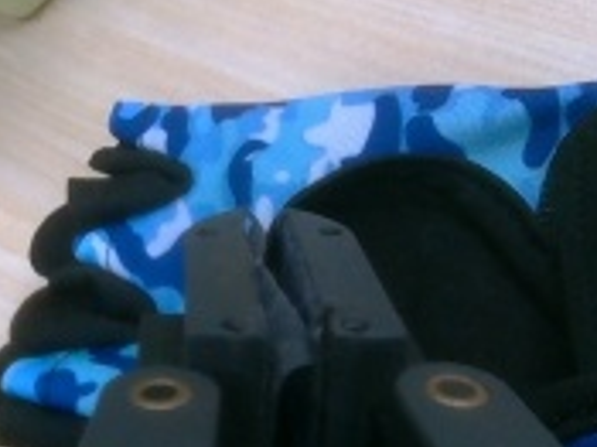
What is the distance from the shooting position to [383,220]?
0.113 metres

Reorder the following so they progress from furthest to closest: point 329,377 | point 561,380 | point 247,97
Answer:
point 247,97 → point 561,380 → point 329,377

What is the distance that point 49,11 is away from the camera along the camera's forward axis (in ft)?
0.623

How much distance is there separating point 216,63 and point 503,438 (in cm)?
12.4

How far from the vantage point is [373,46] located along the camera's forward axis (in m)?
0.166

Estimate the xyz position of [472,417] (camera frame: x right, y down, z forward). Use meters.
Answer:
(0.015, 0.017, 0.068)

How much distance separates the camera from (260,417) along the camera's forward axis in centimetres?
7.5

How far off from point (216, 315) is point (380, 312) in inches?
0.68

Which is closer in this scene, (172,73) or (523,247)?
(523,247)

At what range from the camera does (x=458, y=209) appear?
11.3cm

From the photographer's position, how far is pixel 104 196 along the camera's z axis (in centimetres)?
12.6

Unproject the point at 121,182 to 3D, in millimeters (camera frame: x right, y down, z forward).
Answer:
(-31, -7, 128)

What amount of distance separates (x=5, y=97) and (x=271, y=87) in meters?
0.067

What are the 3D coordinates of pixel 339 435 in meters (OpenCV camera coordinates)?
(0.004, 0.021, 0.076)

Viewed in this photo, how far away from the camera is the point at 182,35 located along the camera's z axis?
177 mm

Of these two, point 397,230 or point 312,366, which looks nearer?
point 312,366

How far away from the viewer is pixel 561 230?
116mm

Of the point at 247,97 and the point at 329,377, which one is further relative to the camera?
the point at 247,97

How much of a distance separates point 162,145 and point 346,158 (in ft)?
0.117

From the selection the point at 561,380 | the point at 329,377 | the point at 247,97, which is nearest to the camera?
the point at 329,377

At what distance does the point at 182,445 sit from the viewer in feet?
0.200

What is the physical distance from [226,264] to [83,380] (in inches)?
1.12

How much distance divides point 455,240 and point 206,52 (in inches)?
3.47
